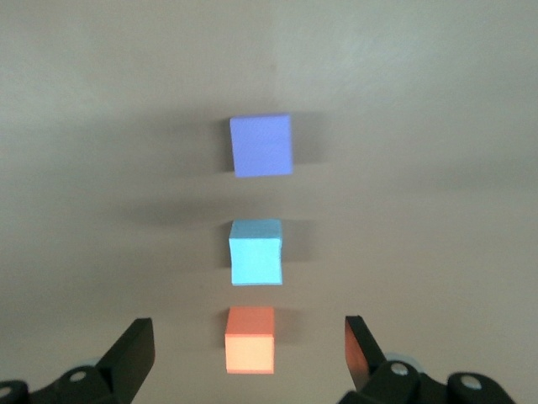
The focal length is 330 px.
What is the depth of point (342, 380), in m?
0.516
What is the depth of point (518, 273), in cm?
45.0
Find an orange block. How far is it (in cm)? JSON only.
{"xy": [250, 324], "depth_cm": 43.6}
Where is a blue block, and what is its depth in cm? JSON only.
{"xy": [255, 239], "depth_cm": 37.2}
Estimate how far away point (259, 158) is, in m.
0.337
